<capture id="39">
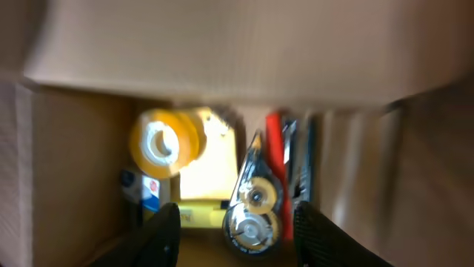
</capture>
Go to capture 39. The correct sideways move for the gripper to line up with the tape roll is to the left.
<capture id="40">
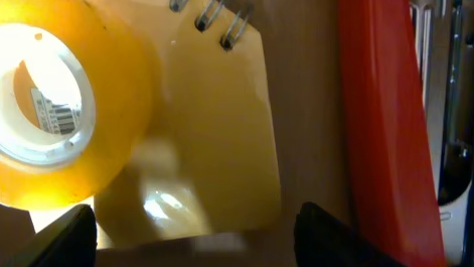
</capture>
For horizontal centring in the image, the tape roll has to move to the right.
